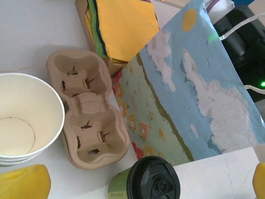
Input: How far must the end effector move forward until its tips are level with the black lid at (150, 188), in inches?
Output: 4.9 inches.
